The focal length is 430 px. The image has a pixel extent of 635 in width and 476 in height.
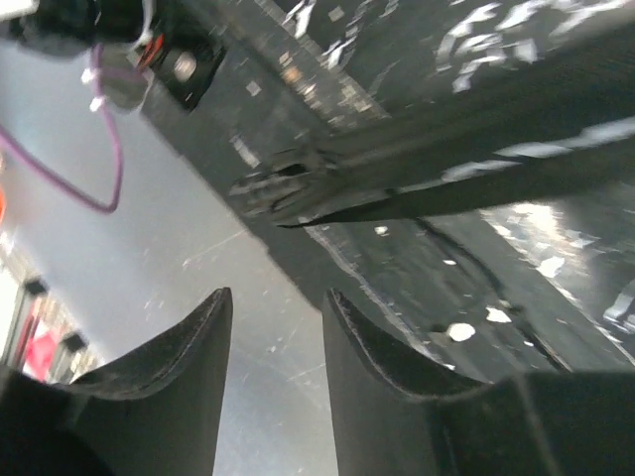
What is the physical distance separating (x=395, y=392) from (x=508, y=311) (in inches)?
10.16

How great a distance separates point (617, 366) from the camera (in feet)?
0.889

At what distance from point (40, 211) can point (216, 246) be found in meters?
0.335

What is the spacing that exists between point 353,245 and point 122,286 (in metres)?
0.327

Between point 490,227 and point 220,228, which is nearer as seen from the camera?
point 490,227

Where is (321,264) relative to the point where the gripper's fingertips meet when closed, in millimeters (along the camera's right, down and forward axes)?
(17, 0, 203)

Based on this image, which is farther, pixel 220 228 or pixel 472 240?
pixel 220 228

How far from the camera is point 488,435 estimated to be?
39 millimetres

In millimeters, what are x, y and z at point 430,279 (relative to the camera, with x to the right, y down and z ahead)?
(79, 29, 313)

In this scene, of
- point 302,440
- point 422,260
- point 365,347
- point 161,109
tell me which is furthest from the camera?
point 302,440

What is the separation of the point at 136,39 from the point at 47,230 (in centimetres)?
35.2

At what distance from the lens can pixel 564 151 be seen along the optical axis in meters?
0.247

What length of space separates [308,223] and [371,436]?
28.0 centimetres

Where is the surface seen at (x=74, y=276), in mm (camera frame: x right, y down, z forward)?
(-339, 53, 570)

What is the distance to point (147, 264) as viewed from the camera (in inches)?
18.63

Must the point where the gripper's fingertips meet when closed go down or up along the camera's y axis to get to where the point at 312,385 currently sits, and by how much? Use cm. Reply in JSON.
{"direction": "down", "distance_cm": 11.5}

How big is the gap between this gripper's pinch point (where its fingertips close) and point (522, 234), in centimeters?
18.7

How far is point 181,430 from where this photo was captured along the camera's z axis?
0.072 meters

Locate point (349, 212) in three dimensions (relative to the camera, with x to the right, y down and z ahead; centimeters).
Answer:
(2.3, -1.9, 32.5)

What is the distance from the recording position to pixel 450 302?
12.21 inches

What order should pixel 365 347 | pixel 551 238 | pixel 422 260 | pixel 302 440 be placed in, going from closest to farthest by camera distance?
pixel 365 347, pixel 551 238, pixel 422 260, pixel 302 440

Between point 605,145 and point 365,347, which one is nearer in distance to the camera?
point 365,347

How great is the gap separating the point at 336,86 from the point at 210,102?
0.120 metres

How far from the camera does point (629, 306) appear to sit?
25.5cm

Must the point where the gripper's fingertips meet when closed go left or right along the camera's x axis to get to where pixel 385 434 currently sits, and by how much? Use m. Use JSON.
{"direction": "right", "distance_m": 0.024}

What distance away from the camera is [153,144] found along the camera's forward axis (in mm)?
412

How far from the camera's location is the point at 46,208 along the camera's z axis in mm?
556
